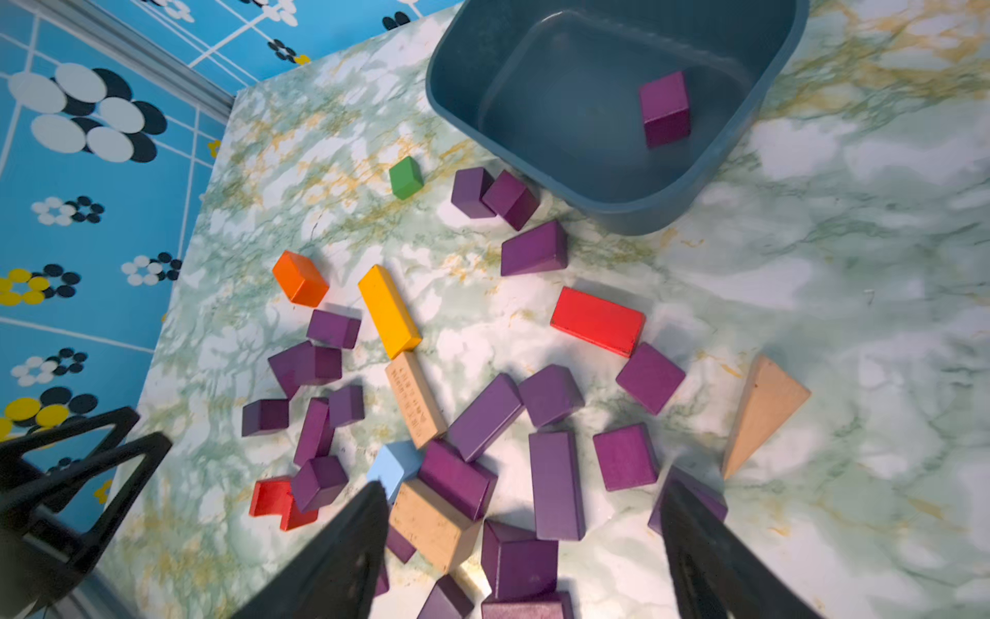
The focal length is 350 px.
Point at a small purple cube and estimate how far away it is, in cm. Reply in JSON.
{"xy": [651, 377], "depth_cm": 20.1}
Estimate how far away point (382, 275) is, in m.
0.33
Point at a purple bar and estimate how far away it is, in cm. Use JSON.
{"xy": [493, 411], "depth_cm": 25.3}
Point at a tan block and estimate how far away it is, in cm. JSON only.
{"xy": [428, 521], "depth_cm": 23.7}
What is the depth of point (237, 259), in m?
0.46
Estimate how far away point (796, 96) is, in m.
0.23
